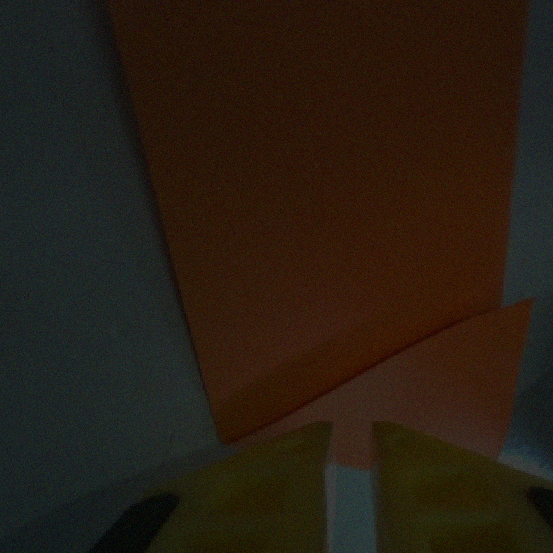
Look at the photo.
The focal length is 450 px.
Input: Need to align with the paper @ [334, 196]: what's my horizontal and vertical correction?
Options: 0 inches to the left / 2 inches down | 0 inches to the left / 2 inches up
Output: 0 inches to the left / 2 inches up
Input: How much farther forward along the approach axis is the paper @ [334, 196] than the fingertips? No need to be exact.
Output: 1 inch.
